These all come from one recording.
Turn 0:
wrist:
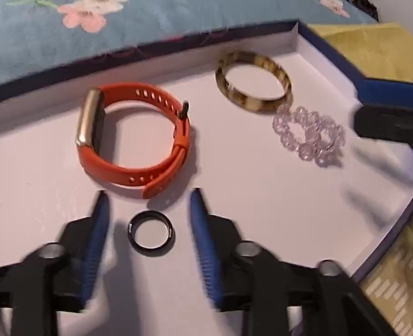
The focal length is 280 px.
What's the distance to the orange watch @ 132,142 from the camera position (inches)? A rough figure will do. 6 inches
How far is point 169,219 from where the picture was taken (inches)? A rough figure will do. 6 inches
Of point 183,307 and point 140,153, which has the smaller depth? point 183,307
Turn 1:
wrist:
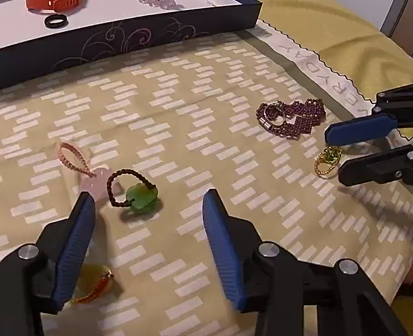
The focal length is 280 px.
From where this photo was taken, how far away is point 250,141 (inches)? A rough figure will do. 7 inches
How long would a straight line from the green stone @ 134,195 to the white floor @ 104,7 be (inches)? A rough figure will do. 9 inches
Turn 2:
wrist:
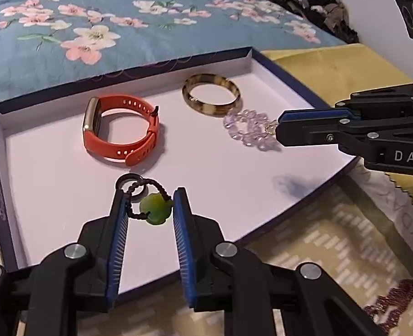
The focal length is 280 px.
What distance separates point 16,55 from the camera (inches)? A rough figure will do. 14 inches
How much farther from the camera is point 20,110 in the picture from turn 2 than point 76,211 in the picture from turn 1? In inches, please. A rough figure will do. 4 inches
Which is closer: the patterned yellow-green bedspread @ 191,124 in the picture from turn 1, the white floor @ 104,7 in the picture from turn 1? the patterned yellow-green bedspread
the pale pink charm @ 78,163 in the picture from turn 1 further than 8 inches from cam nope
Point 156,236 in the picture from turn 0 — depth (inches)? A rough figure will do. 5 inches
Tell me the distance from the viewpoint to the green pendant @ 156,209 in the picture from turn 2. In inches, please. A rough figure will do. 5 inches
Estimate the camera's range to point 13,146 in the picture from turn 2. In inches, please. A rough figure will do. 8 inches
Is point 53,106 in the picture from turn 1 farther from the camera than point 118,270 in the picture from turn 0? yep
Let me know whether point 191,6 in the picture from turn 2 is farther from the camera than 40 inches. nope
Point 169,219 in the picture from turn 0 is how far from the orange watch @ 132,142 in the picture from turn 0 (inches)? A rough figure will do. 2 inches
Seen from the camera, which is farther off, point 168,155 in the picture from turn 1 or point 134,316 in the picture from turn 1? point 168,155 in the picture from turn 1
